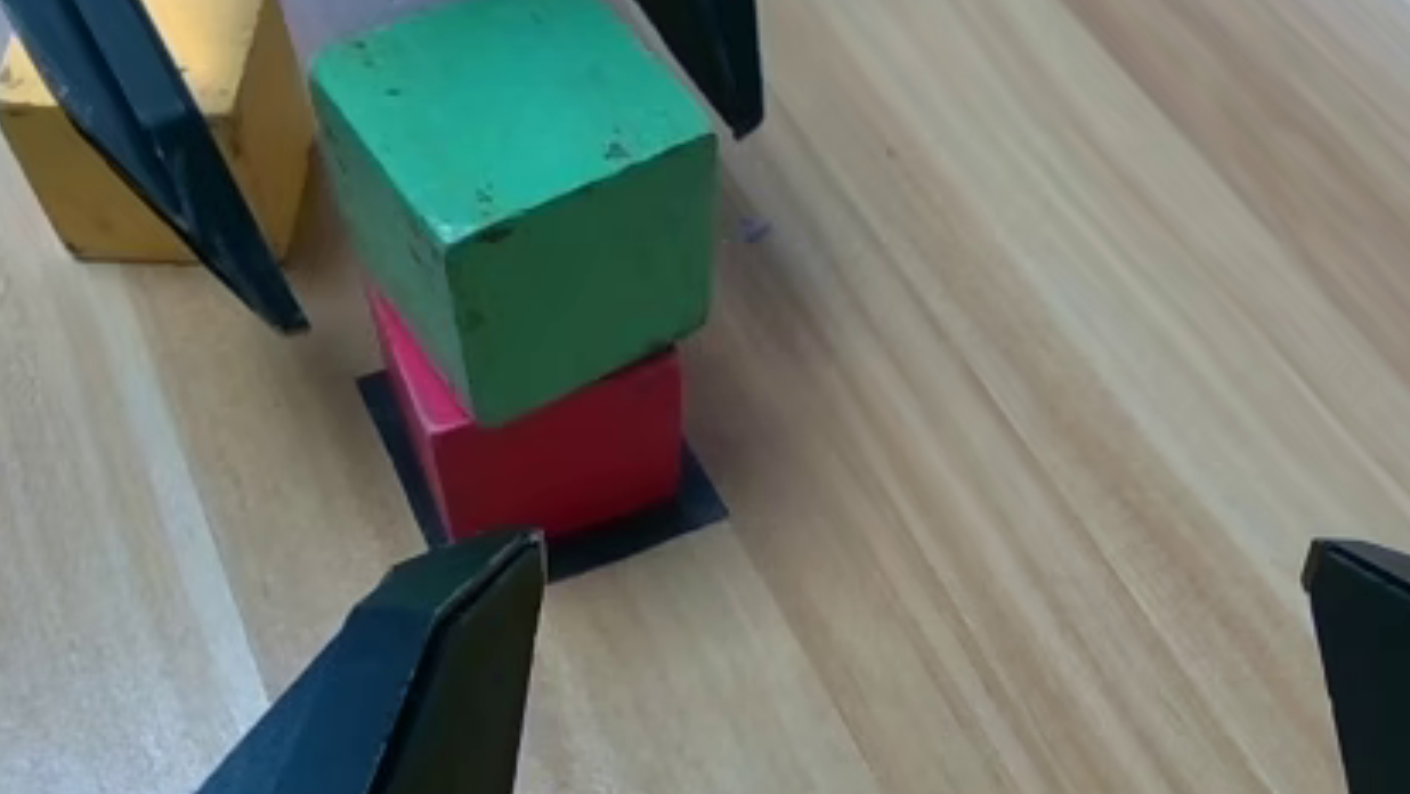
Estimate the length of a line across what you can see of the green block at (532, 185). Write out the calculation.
Real size ≈ 5.4 cm
Edge pixels: (455, 5), (612, 370)
Size in pixels = sqrt((612 - 455)^2 + (370 - 5)^2) = 397 px
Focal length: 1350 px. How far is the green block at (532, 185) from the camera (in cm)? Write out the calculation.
Distance = focal length * real size / size in pixels = 1350 * 5.4 / 397 = 18.4 cm
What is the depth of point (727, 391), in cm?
25.4
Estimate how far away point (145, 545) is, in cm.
22.5
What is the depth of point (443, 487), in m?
0.205
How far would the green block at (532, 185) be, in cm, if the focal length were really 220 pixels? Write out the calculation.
Distance = focal length * real size / size in pixels = 220 * 5.4 / 397 = 3.0 cm
